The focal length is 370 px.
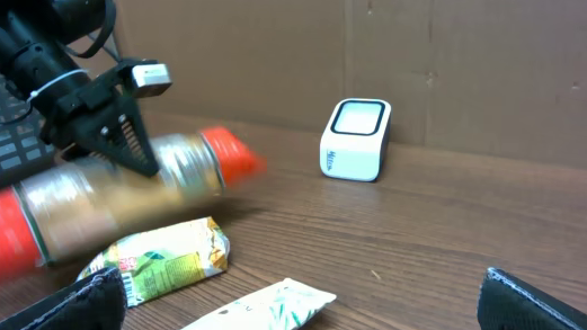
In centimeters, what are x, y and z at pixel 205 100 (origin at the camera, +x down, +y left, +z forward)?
(-15.8, 21.5, 89.7)

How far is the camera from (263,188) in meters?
0.542

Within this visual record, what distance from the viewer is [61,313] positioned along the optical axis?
0.237 feet

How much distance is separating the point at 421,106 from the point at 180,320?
1.580 ft

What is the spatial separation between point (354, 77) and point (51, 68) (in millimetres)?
465

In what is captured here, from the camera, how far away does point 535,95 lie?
512 millimetres

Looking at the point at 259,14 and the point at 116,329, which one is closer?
the point at 116,329

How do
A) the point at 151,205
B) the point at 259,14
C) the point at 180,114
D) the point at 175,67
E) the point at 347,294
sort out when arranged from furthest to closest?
the point at 180,114, the point at 175,67, the point at 259,14, the point at 151,205, the point at 347,294

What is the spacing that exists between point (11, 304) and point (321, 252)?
0.317 m

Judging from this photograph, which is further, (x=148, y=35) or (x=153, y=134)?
(x=148, y=35)

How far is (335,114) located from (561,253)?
0.339 metres

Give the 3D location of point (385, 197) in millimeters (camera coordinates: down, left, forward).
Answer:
(44, -124, 490)

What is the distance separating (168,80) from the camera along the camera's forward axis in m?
0.405

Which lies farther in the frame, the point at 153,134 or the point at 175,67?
the point at 175,67

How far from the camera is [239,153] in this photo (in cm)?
43.3

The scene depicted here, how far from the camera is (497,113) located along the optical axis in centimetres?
54.9

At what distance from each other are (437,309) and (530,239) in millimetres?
154

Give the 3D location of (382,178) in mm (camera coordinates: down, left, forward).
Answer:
(20, -132, 539)

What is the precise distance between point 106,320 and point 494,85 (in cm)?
58.5

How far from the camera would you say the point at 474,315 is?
12.20 inches

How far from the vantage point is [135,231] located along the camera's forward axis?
393 mm

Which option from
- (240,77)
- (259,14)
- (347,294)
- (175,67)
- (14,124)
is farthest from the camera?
(175,67)

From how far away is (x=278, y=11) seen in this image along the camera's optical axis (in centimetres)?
68.0
